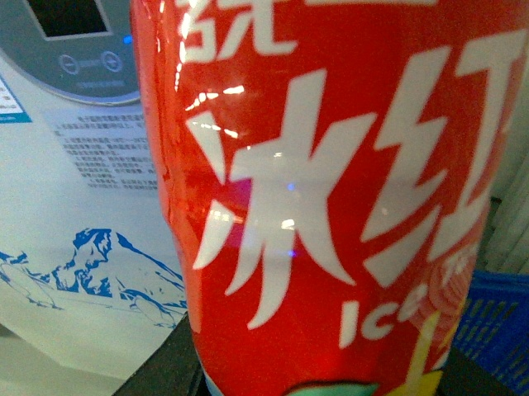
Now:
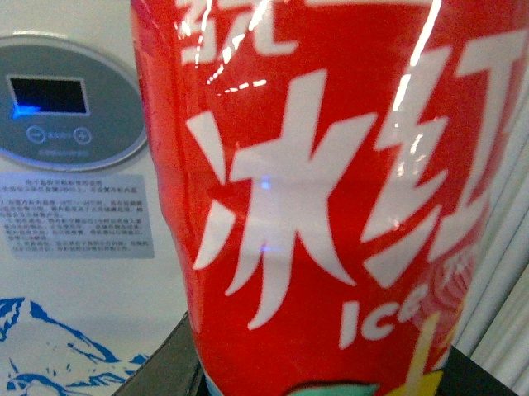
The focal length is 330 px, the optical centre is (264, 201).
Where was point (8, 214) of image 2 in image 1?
[74, 152]
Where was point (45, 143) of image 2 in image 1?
[80, 74]
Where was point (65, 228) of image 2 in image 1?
[125, 167]
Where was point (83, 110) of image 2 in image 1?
[104, 29]
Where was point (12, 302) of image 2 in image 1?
[103, 232]
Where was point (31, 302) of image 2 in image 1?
[117, 233]
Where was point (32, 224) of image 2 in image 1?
[97, 162]
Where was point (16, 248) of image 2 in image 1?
[90, 185]
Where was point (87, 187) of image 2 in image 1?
[133, 123]
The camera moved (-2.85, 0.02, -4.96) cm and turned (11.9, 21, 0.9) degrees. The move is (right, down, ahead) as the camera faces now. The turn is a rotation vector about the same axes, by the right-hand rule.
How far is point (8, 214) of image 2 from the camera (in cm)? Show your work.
Match in image 1: (74, 152)
Lens distortion: small
Without the rotation = (74, 152) rotated by (-11.9, -21, -0.9) degrees = (-139, 222)
Shift in x = -139 - 8 = -147 px
Pixels from centre = -139 - 264 = -403 px
Depth = (focal length * move right - pixels from centre * move ahead) / shift = (330 * (-2.85) - (-403) * (-4.96)) / (-147) = (-940.5 - 1998.88) / (-147) = -2939.38 / (-147) = 20.0 cm
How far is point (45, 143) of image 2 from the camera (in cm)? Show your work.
Match in image 1: (80, 74)
Lens distortion: small
Without the rotation = (80, 74) rotated by (-11.9, -21, -0.9) degrees = (-110, 124)
Shift in x = -110 - 45 = -155 px
Pixels from centre = -110 - 264 = -374 px
Depth = (focal length * move right - pixels from centre * move ahead) / shift = (330 * (-2.85) - (-374) * (-4.96)) / (-155) = (-940.5 - 1855.04) / (-155) = -2795.54 / (-155) = 18.0 cm
